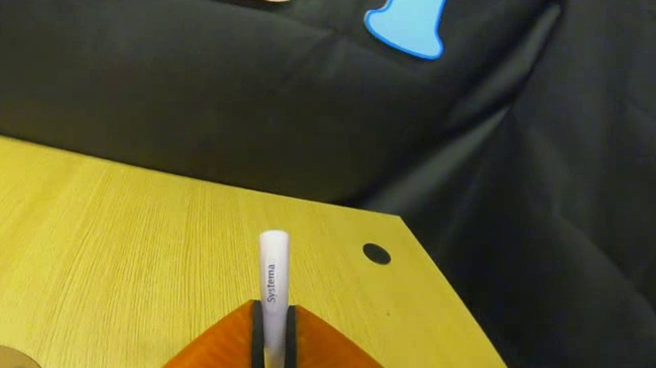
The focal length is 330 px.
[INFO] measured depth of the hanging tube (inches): hanging tube not visible
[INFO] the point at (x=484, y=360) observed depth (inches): 15
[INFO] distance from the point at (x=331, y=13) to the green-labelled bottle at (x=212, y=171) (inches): not in view
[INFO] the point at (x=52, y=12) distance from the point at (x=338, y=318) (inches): 25
